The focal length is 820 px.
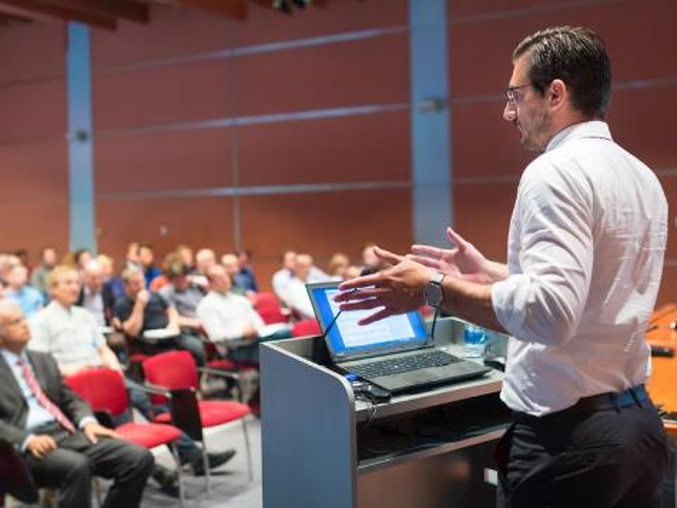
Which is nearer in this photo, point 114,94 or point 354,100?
point 354,100

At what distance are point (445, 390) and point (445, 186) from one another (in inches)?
277

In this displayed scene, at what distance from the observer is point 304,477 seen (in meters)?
2.20

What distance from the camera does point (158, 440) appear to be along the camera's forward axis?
4.17 m

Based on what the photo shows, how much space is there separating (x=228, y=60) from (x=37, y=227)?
3.99m

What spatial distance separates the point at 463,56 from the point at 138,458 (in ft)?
21.0

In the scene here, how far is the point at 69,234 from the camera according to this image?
39.3ft

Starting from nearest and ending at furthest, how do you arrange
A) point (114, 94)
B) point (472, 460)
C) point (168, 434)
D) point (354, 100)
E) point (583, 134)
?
point (583, 134)
point (472, 460)
point (168, 434)
point (354, 100)
point (114, 94)

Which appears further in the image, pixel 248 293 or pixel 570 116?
pixel 248 293

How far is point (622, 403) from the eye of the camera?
1.56 metres

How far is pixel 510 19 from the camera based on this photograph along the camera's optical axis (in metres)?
8.65

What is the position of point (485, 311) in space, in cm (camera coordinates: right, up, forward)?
(27, -11, 149)

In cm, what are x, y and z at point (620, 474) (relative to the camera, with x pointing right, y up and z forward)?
(54, -42, 153)

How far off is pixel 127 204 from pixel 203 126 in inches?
64.8

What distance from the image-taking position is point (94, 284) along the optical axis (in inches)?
298

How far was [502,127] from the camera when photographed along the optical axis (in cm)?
878

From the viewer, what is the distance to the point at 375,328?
2544 mm

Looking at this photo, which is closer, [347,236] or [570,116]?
[570,116]

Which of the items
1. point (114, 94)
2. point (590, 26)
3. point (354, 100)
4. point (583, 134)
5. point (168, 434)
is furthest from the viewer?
point (114, 94)

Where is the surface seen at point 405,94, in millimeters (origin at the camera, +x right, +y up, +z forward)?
(770, 1824, 9370)

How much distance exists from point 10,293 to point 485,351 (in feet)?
20.1

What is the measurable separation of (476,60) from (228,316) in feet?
13.7

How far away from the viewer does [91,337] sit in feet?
17.7
